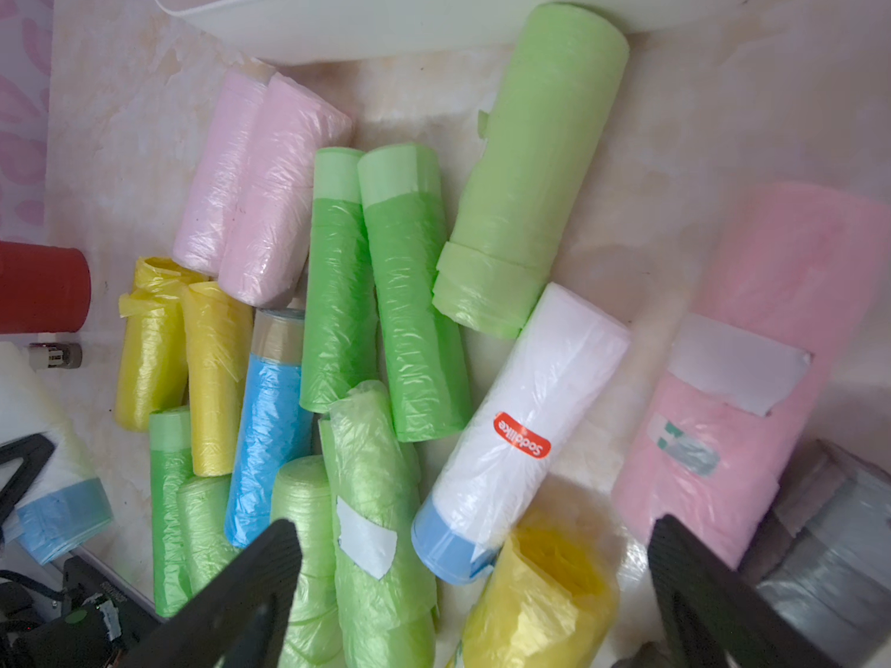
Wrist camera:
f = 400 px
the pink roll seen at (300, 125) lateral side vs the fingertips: left
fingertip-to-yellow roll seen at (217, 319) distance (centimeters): 25.5
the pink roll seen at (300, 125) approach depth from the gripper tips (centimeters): 19.9
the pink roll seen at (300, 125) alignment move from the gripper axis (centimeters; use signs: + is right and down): (-10.2, -7.6)
